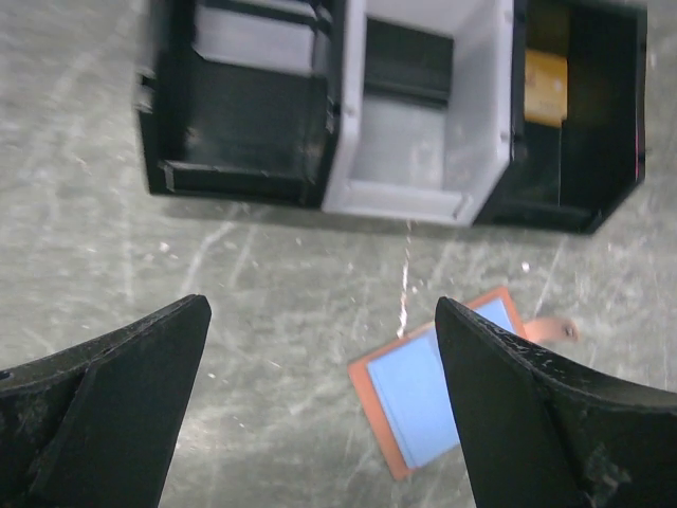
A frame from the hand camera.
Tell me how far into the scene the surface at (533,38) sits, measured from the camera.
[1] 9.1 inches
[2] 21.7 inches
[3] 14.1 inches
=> 3
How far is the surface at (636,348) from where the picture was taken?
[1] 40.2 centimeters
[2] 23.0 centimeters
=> 1
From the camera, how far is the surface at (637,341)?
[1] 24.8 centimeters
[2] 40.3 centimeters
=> 2
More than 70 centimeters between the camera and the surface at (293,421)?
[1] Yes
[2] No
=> 2
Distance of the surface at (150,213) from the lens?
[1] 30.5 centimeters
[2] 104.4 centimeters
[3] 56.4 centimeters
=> 1
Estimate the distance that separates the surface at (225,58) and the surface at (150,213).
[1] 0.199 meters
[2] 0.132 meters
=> 2
